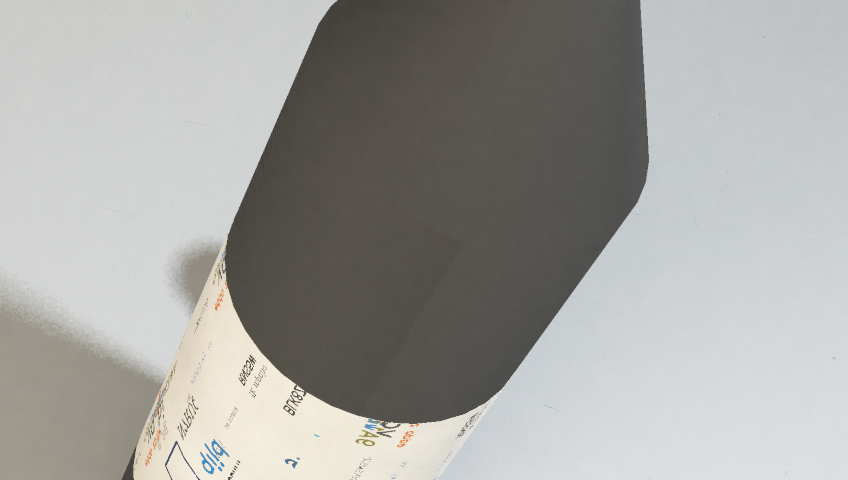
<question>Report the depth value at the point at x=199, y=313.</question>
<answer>Approximately 470 mm</answer>
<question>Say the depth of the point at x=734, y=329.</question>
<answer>Approximately 718 mm</answer>
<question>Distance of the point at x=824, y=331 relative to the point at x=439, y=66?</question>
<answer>Approximately 416 mm</answer>
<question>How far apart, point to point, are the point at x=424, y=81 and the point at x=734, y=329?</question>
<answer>Approximately 382 mm</answer>
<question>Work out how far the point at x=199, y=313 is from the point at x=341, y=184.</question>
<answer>Approximately 103 mm</answer>
